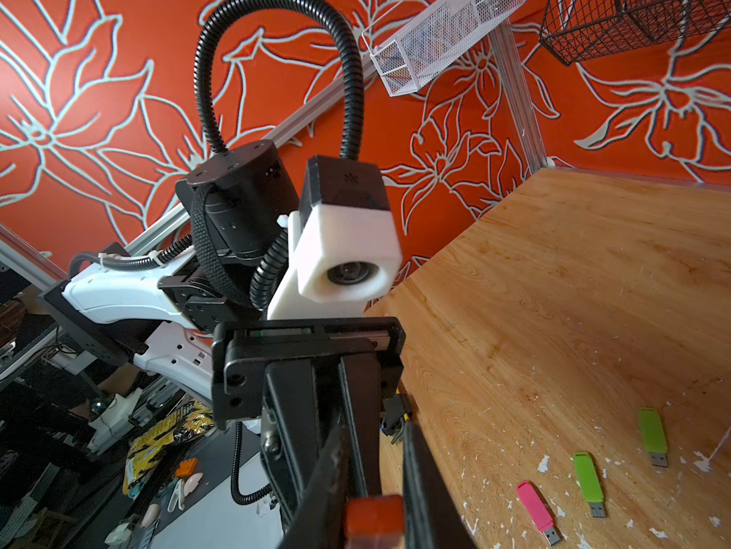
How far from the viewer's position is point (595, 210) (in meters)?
0.576

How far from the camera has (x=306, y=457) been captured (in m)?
0.124

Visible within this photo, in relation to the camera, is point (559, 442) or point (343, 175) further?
point (559, 442)

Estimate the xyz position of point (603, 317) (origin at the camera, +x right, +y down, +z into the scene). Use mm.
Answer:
(343, 58, 430)

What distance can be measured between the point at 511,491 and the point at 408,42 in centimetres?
64.0

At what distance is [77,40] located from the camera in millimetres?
510

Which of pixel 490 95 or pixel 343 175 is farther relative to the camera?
pixel 490 95

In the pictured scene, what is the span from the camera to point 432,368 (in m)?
0.543

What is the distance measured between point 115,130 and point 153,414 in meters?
0.932

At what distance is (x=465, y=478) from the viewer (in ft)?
1.293

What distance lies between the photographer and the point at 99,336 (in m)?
0.407

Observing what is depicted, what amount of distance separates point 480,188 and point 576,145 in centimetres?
22.8

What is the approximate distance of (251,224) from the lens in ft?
0.628

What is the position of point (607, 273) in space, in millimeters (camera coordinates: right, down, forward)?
(386, -2, 474)

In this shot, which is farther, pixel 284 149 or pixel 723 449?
pixel 284 149

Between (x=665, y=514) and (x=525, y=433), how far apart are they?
0.442 feet

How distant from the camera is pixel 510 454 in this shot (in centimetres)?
38.4

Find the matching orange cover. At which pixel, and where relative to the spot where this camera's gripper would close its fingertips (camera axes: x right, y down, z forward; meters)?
(375,520), offset (-0.002, -0.002, -0.032)
